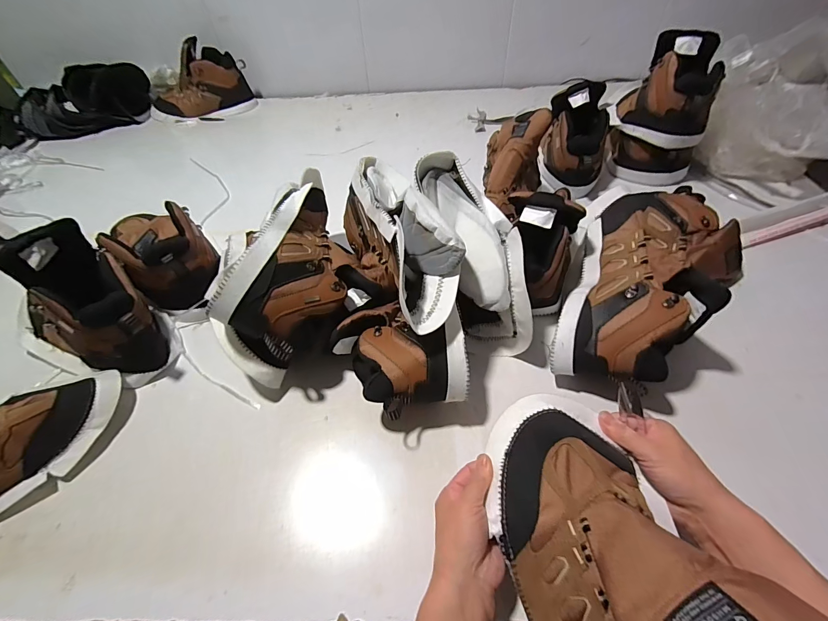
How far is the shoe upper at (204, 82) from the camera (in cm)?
102.3
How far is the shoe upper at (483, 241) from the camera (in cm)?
49.8
